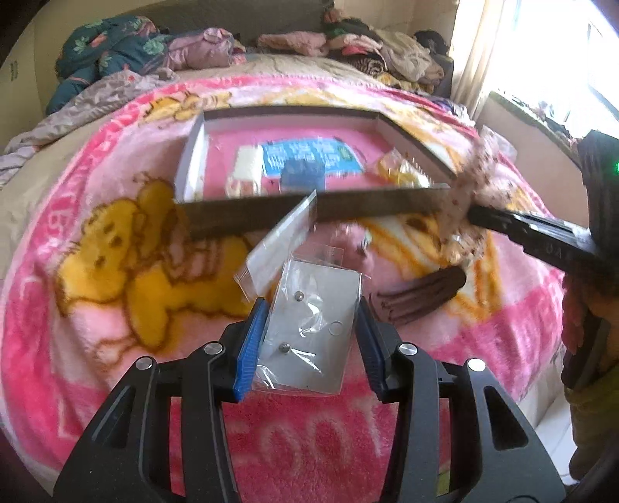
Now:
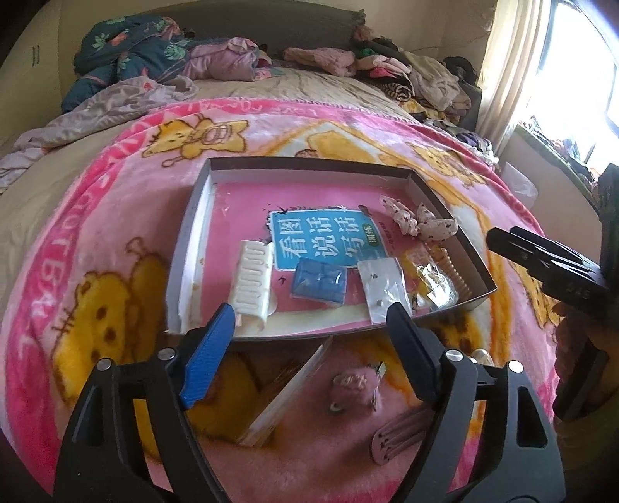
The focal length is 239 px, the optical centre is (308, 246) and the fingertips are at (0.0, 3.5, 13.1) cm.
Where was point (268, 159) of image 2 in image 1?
[254, 108]
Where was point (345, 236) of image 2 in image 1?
[323, 155]
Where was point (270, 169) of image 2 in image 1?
[256, 116]
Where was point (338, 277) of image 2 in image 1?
[319, 168]
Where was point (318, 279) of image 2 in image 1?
[302, 169]
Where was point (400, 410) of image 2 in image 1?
[393, 279]
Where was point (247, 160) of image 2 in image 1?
[236, 111]
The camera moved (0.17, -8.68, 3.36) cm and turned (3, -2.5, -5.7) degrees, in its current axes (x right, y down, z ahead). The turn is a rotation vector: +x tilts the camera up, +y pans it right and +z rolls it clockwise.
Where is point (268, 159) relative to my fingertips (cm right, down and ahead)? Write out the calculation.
In image 1: (254, 108)
Lens distortion: too large to triangulate
Depth ≈ 28.9 cm
Right of the camera ≈ -5.2 cm
Down from the camera ≈ -11.2 cm
From the fingertips = (right, down, depth) - fingertips = (-5.2, -11.2, 28.9) - (0.0, 3.5, 13.1) = (-5.2, -14.7, 15.8) cm
If I closed now, would that point be between the fingertips? no
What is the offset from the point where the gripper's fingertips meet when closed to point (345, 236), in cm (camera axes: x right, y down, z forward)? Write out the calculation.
In image 1: (323, 155)
Lens distortion: too large to triangulate
Depth ≈ 25.5 cm
Right of the camera = (x - centre x) · depth / focal length = (345 - 308) · 25.5 / 239 = 3.9 cm
Down from the camera = (y - centre y) · depth / focal length = (236 - 246) · 25.5 / 239 = -1.1 cm
From the fingertips = (right, down, depth) - fingertips = (3.9, -1.1, 25.5) - (0.0, 3.5, 13.1) = (3.9, -4.6, 12.4) cm
If I closed now, would that point be between the fingertips? no
